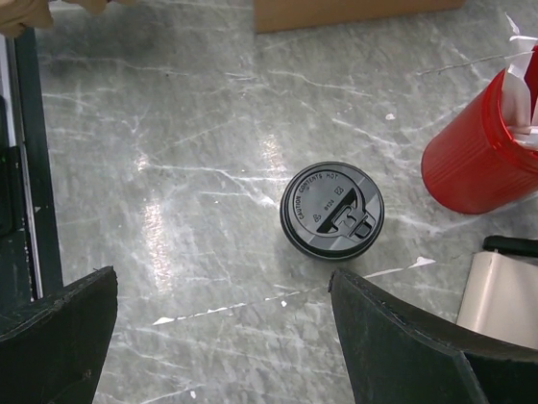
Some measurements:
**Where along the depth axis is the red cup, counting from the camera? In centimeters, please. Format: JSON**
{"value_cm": 34.2}

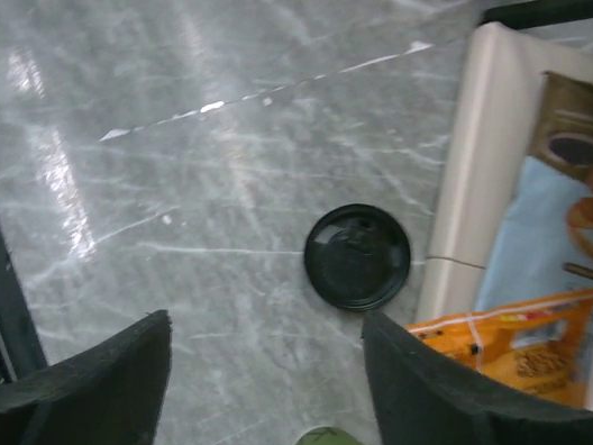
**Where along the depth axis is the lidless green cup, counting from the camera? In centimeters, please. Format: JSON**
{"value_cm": 34.4}

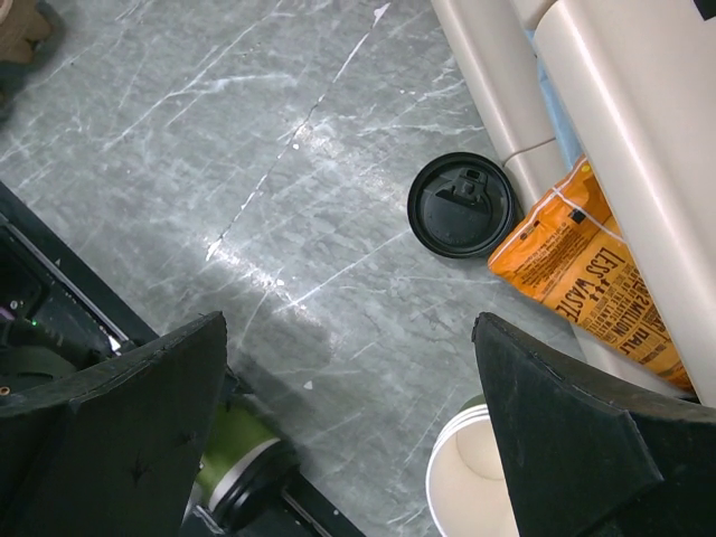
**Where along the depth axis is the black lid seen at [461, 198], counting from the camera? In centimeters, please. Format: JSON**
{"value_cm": 39.3}

